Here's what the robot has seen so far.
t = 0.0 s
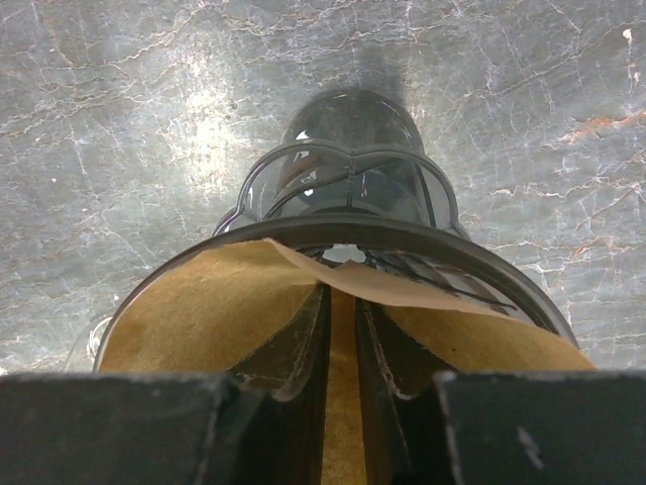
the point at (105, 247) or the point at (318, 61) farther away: point at (105, 247)
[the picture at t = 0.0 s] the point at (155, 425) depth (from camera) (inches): 1.3
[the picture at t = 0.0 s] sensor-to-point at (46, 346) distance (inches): 14.6
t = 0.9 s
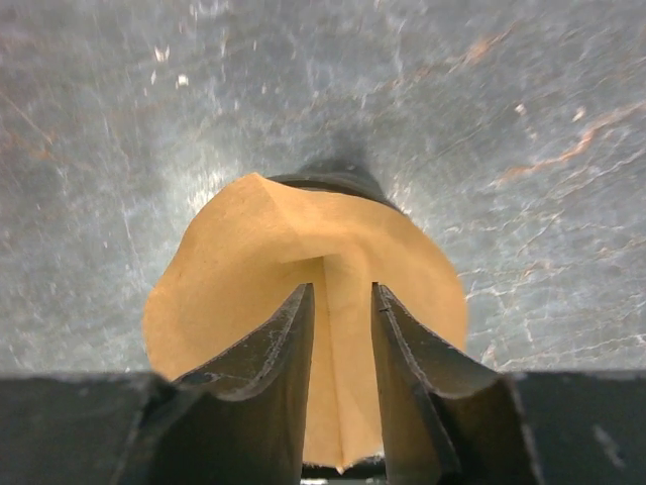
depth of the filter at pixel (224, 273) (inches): 6.5
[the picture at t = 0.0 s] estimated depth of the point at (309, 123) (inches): 10.5
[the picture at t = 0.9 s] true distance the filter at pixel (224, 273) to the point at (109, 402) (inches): 5.2
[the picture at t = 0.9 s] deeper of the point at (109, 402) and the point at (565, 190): point at (565, 190)
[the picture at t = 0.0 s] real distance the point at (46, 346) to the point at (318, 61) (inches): 12.6
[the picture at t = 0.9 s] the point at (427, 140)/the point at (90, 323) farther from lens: point at (90, 323)
